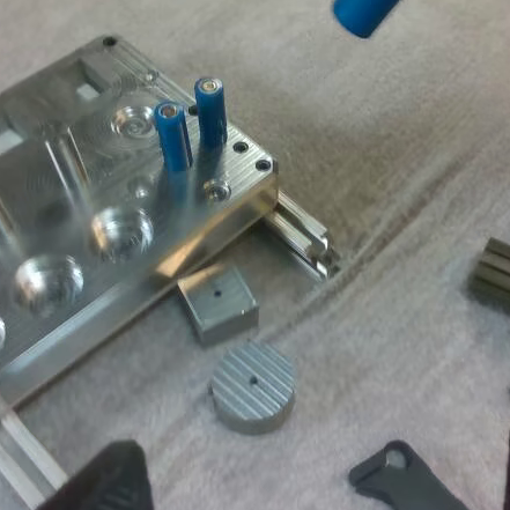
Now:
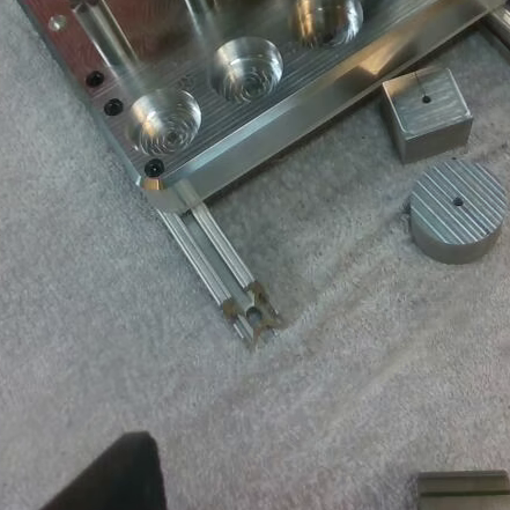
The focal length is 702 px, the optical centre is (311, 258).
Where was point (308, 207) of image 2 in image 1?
[118, 400]
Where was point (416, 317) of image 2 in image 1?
[228, 491]
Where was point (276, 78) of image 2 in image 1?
[78, 288]
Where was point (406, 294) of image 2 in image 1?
[217, 470]
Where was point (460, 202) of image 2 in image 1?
[255, 381]
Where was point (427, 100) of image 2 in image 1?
[218, 294]
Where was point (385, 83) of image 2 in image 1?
[180, 282]
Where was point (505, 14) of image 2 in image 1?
[276, 217]
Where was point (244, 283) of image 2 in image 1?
[57, 485]
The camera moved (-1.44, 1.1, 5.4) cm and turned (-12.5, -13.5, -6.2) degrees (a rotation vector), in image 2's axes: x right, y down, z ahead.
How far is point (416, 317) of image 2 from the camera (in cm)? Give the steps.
Same point in image 1: (228, 491)
Lens distortion: small
Without the rotation = (228, 491) rotated by (12.5, 13.5, 6.2) degrees = (379, 328)
Shift in x = 379 − 416 = -37 px
Pixels from centre = 379 − 311 = 68 px
Depth = (focal length × move right − pixels from centre × move ahead) ÷ shift = (702 × (-1.44) − 68 × 5.4) ÷ (-37) = (-1010.88 − 367.2) ÷ (-37) = -1378.08 ÷ (-37) = 37.2 cm
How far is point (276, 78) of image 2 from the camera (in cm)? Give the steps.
Same point in image 1: (78, 288)
Lens distortion: small
Without the rotation = (78, 288) rotated by (12.5, 13.5, 6.2) degrees = (256, 119)
Shift in y = 119 − 78 = 41 px
Pixels from centre = 119 − 258 = -139 px
Depth = (focal length × move down − pixels from centre × move ahead) ÷ shift = (702 × 1.1 − (-139) × 5.4) ÷ 41 = (772.2 − (-750.6)) ÷ 41 = 1522.8 ÷ 41 = 37.1 cm
